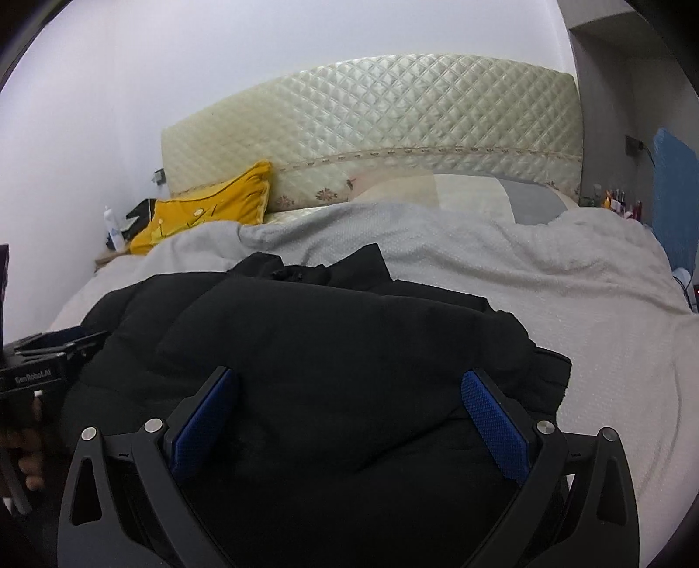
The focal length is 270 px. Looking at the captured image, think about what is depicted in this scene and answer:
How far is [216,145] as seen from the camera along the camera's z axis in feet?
2.74

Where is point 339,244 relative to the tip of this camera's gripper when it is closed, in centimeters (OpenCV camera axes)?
(-1.5, -11.4, 30.9)

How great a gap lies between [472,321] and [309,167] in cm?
86.1

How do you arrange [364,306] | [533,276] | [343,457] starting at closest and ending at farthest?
1. [343,457]
2. [364,306]
3. [533,276]

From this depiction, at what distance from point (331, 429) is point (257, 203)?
0.82 meters

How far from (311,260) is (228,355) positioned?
34.1 cm

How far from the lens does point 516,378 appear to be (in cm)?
10.8

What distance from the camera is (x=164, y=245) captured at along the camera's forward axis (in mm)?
500

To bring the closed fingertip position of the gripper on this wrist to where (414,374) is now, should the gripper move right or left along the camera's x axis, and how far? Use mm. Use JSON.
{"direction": "right", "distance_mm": 28}

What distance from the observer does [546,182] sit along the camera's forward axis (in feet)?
2.20

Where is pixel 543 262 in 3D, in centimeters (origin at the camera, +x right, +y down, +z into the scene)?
(29.4, -4.3, 32.2)

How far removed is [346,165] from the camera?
81.2cm

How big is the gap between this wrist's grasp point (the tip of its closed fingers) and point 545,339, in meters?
0.25

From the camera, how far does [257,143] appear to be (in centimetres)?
81.7

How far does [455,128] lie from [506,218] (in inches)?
16.17

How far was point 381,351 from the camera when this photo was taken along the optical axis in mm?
115

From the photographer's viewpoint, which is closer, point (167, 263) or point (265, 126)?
point (167, 263)

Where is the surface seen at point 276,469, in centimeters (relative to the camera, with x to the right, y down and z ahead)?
(-2.9, 7.3, 9.0)

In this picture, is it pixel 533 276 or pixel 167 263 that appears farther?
pixel 167 263

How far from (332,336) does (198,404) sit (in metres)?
0.07

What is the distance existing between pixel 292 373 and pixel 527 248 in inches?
15.29

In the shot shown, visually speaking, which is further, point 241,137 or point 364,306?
point 241,137

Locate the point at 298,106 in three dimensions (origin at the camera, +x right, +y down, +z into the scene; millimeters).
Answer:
(-167, -620, 734)

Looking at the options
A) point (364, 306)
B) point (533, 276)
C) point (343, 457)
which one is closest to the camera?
point (343, 457)

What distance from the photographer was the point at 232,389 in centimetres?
10.4

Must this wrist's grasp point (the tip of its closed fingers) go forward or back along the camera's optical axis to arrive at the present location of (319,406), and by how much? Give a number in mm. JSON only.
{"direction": "back", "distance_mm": 23}

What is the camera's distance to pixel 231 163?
868mm
